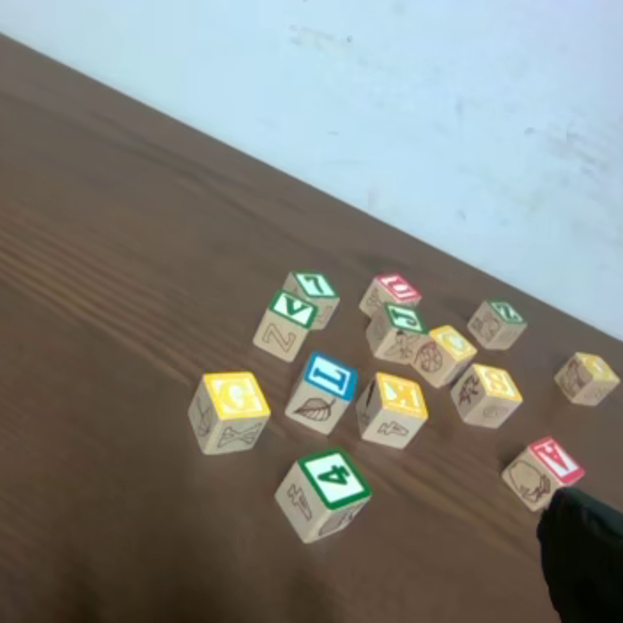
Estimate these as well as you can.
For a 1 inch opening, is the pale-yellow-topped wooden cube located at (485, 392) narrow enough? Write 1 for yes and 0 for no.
0

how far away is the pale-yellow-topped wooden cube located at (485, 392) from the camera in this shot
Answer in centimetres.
38.1 centimetres

